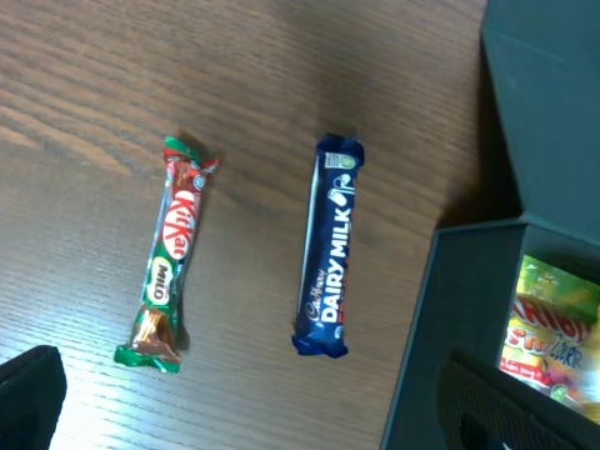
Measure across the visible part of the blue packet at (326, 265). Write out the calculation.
Physical size ~ 14.1 cm
Edge pixels: (319, 354), (337, 136)
Size in the image = sqrt((337 - 319)**2 + (354 - 136)**2) = 219 px
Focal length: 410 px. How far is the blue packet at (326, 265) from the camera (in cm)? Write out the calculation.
Distance from the camera = focal length * physical size / size in the image = 410 * 14.1 / 219 = 26.4 cm
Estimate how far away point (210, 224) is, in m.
0.273
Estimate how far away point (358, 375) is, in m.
0.280
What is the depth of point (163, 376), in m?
0.261
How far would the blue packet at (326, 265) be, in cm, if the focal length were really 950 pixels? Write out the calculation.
Distance from the camera = focal length * physical size / size in the image = 950 * 14.1 / 219 = 61.2 cm
